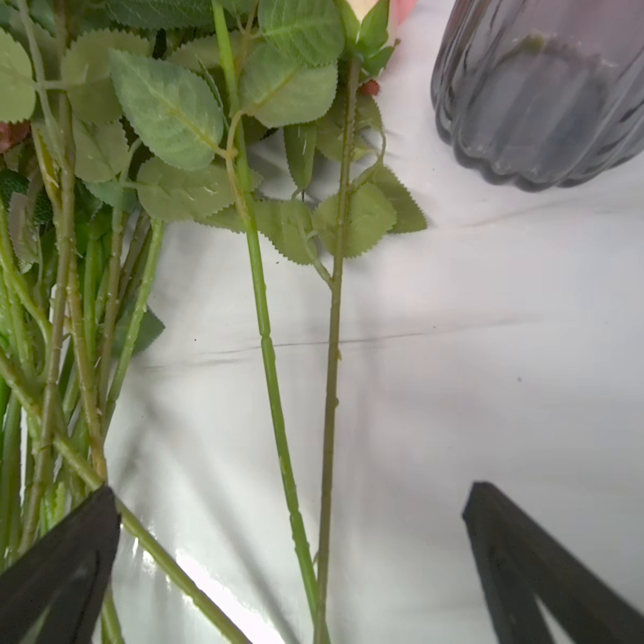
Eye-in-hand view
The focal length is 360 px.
Q1. Give me the in-plane correction for aiming the gripper at the stem at (353,63). I need it in millimeters.
A1. right by 31 mm, up by 110 mm

Q2. the depth at the stem at (353,63)? I need it in millimeters.
A2. 183 mm

